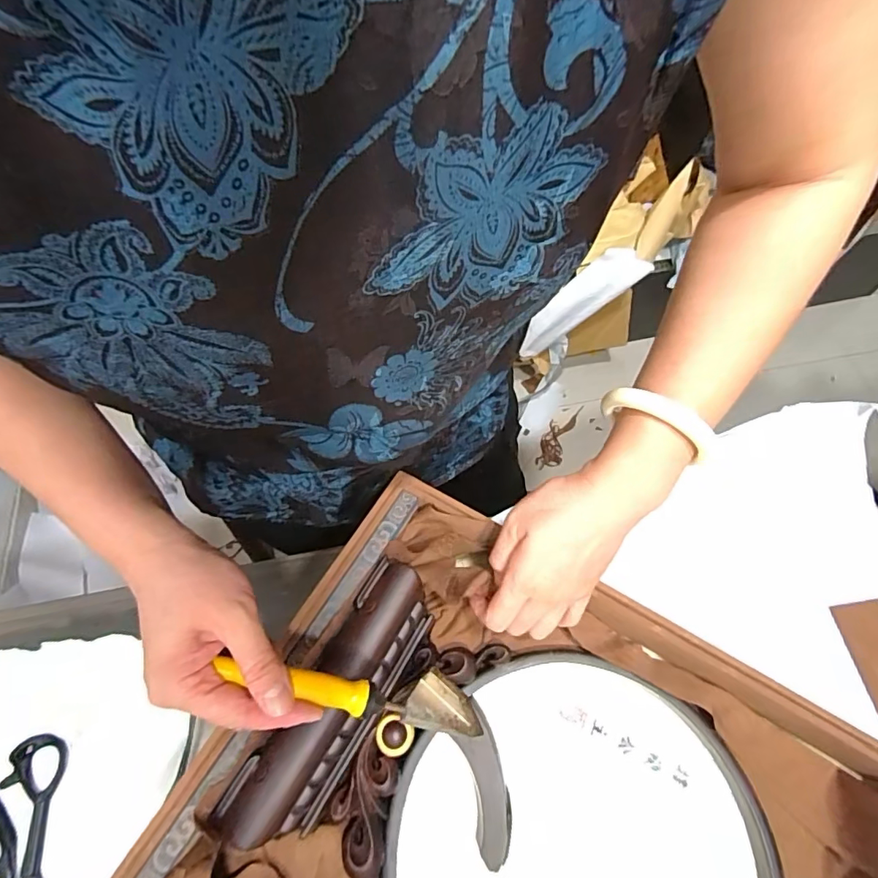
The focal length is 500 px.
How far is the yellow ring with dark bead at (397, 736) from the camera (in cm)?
38.5
